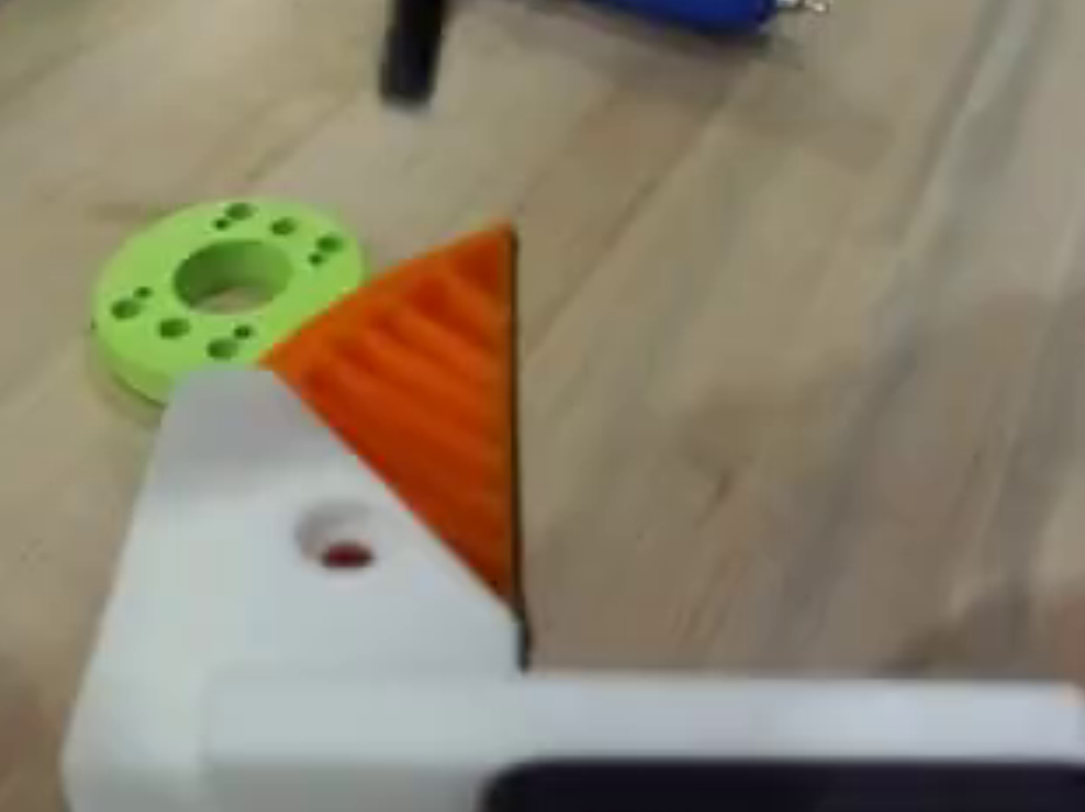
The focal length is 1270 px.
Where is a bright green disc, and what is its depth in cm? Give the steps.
Location: (232, 267)
Edge pixels: (98, 346), (342, 224)
Span in the image = √((342 - 98)² + (346 - 224)²) = 273 px
Actual span ≈ 8.9 cm
Distance from the camera = focal length × actual span / span in the image = 1270 × 8.9 / 273 = 41.4 cm
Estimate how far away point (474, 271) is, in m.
0.178
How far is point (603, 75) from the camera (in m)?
0.553
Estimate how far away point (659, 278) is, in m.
0.445
